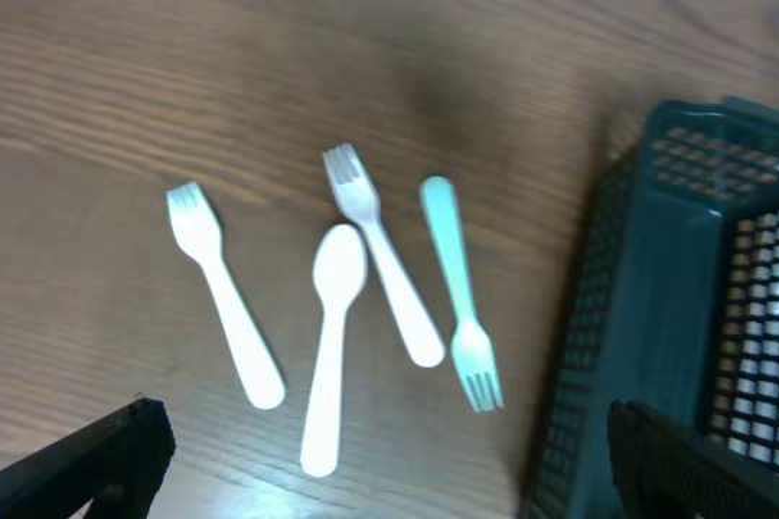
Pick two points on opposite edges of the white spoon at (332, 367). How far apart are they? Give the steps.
Physical size ~ 16.0 cm
Edges: (325, 474), (343, 225)
Size in the image = sqrt((343 - 325)**2 + (474 - 225)**2) = 250 px
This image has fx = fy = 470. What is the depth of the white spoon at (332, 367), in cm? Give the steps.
Depth = focal length * physical size / size in the image = 470 * 16.0 / 250 = 30.1 cm
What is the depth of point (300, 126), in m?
0.333
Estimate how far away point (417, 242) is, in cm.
32.6
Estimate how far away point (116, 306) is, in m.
0.302
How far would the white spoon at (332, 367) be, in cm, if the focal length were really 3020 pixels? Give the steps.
Depth = focal length * physical size / size in the image = 3020 * 16.0 / 250 = 193.3 cm
